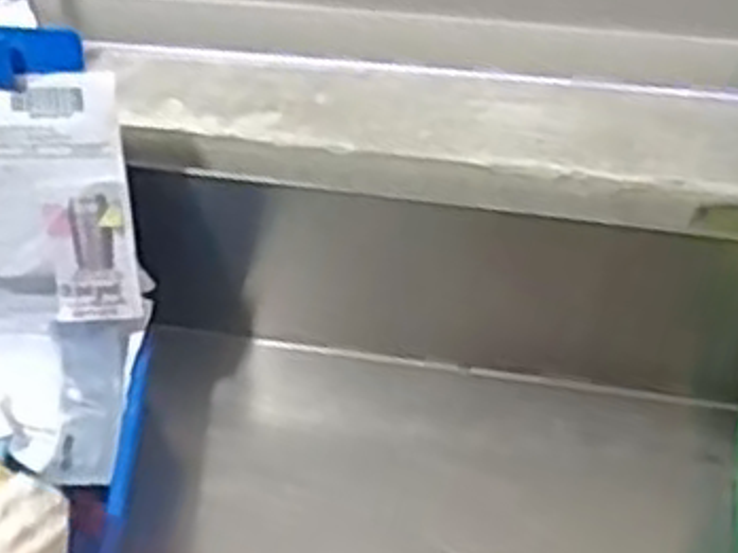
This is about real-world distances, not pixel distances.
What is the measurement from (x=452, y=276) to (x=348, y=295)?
0.06 metres

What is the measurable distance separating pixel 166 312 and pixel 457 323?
15.1cm

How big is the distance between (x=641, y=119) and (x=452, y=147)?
0.09 meters

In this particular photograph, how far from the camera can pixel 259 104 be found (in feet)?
1.97

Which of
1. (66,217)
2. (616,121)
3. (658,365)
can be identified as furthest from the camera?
(658,365)

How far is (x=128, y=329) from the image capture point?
56.7 centimetres

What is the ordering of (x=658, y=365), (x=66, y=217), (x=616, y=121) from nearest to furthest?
(x=66, y=217) < (x=616, y=121) < (x=658, y=365)

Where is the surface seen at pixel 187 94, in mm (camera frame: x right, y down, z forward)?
(-85, -85, 600)

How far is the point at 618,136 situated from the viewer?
1.936 feet

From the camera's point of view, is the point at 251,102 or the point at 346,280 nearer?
the point at 251,102

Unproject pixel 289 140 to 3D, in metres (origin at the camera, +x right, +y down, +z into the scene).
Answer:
(-0.037, -0.063, 0.593)

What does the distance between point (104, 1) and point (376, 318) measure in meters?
0.21

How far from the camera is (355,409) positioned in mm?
622

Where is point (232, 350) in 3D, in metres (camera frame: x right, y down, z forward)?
(-0.071, 0.038, 0.657)

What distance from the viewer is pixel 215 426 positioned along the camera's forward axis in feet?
2.07

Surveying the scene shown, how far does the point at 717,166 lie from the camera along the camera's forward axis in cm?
57.8

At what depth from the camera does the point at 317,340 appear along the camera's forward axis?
667mm

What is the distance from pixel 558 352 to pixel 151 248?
0.22 metres

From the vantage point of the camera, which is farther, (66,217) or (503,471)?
(503,471)

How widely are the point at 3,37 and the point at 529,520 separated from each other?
12.25 inches

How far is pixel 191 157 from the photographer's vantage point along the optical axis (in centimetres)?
59.8

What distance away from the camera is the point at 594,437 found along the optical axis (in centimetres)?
61.3
